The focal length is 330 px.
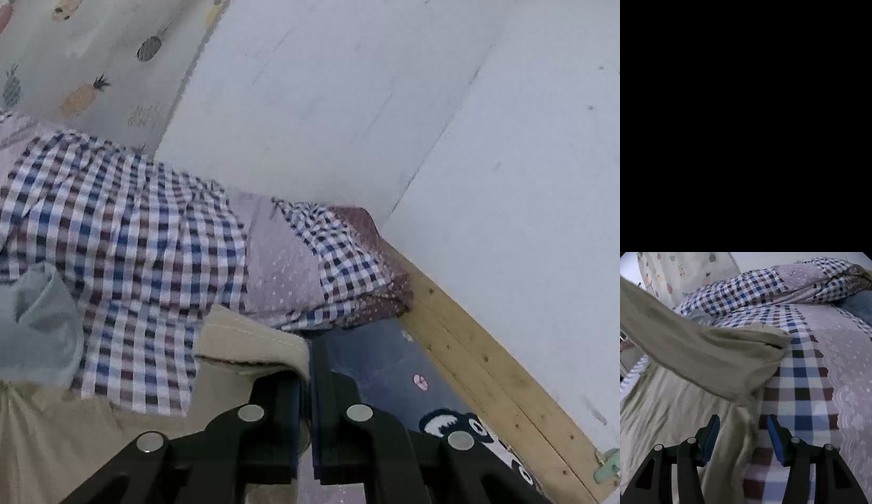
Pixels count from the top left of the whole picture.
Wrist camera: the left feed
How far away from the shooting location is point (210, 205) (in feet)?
2.989

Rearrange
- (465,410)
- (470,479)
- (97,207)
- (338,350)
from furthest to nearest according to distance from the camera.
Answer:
(338,350) > (465,410) > (97,207) > (470,479)

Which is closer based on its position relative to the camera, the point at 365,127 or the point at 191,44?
the point at 191,44

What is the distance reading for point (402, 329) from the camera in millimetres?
1148

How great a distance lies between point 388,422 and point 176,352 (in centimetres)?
71.0

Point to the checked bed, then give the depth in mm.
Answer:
(138, 236), 658 mm

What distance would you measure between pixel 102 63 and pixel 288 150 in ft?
2.496

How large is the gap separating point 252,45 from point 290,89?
0.722ft

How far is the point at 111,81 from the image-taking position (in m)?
0.799

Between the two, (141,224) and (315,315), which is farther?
(315,315)

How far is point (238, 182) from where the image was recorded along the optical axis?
1.172 metres

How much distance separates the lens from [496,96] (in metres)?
1.243

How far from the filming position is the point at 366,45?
109.9cm

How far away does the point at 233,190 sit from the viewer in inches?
43.69

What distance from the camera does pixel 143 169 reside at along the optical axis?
85.5cm

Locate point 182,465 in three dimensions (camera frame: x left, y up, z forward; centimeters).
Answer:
(2.9, -4.9, 5.9)

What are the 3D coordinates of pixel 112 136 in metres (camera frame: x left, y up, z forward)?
(0.656, 0.390, 0.890)

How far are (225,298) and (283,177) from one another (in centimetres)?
60.6
